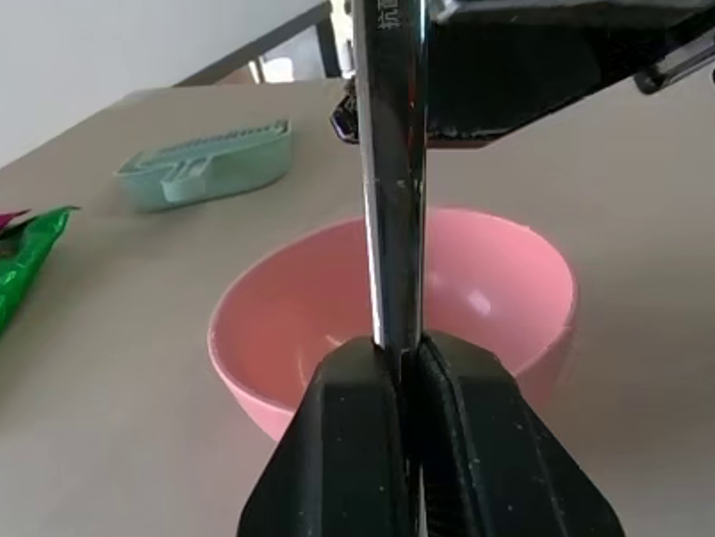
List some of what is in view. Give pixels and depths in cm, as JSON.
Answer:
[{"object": "pink bowl", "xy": [286, 350], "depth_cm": 28.0}, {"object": "spoon handle", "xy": [387, 86], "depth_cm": 8.4}]

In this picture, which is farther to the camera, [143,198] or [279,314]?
[143,198]

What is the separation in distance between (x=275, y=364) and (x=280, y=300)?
1.24 inches

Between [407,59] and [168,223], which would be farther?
[168,223]

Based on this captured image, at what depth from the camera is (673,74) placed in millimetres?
126

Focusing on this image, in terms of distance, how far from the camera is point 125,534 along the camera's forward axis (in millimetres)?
249

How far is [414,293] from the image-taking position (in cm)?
8.8

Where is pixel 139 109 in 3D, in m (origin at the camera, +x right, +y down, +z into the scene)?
(-0.235, -0.171, 0.756)

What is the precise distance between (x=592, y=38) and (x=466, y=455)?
90 mm

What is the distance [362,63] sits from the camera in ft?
0.277

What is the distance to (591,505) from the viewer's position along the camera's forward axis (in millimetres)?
64

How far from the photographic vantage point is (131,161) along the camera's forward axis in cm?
55.3

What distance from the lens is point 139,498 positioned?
0.862 ft

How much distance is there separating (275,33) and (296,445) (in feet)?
4.211

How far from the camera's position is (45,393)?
336mm

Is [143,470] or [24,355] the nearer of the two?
[143,470]

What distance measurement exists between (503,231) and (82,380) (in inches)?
8.47

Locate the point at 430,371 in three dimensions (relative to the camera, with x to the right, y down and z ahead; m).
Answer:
(0.008, 0.012, 0.083)
